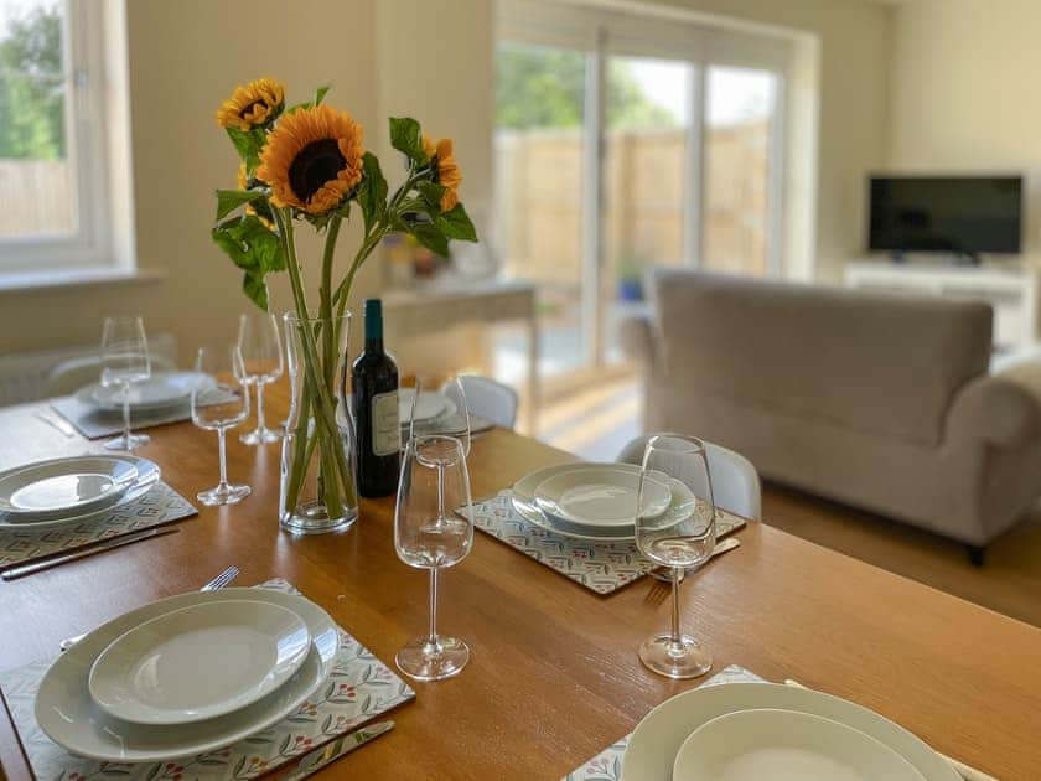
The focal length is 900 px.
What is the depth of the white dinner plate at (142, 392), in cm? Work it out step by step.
Endpoints: (75, 397), (206, 376)
True size ≈ 28.1 cm
Size in the image = √((206 − 75)² + (397 − 376)²) = 133 px
Depth = focal length × true size / size in the image = 900 × 28.1 / 133 = 190.2 cm
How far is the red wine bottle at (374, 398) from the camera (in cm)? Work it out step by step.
Endpoints: (372, 298), (380, 498)
True size ≈ 30.1 cm
Size in the image = √((380 − 372)² + (498 − 298)²) = 200 px
Depth = focal length × true size / size in the image = 900 × 30.1 / 200 = 135.4 cm
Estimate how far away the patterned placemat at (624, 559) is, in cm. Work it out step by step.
Endpoints: (474, 501), (742, 529)
True size ≈ 36.3 cm
Size in the image = √((742 − 474)² + (529 − 501)²) = 269 px
Depth = focal length × true size / size in the image = 900 × 36.3 / 269 = 121.4 cm
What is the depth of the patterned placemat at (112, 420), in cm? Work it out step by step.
Endpoints: (52, 408), (190, 416)
True size ≈ 28.1 cm
Size in the image = √((190 − 52)² + (416 − 408)²) = 138 px
Depth = focal length × true size / size in the image = 900 × 28.1 / 138 = 183.3 cm
